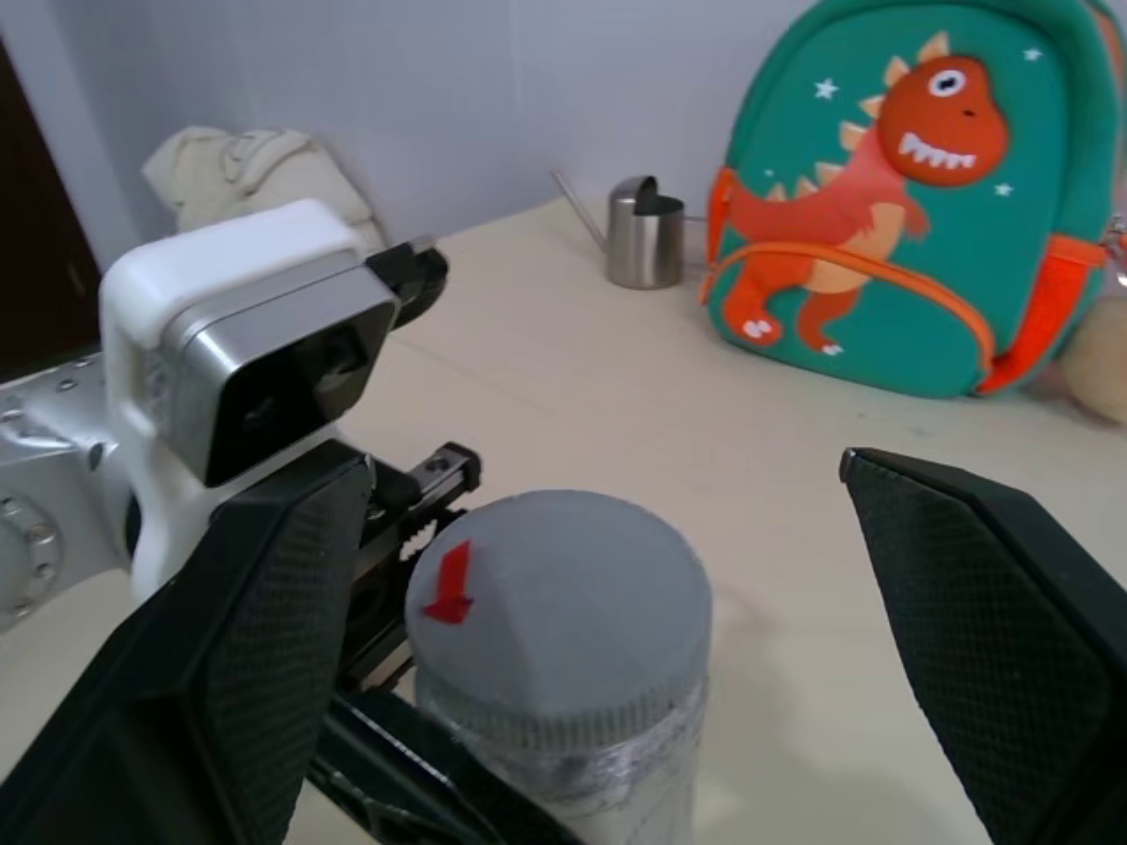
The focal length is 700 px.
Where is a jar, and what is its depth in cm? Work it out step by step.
Position in the image: (581, 775)
Opposite edges: (414, 657), (708, 674)
Apparent size = sqrt((708 - 414)**2 + (674 - 657)**2) = 294 px
Physical size ~ 5.3 cm
Depth = focal length * physical size / apparent size = 700 * 5.3 / 294 = 12.6 cm
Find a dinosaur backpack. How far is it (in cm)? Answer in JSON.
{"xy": [898, 196], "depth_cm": 44.9}
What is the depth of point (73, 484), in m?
0.169
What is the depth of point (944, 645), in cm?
7.7
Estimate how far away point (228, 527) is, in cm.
7.3
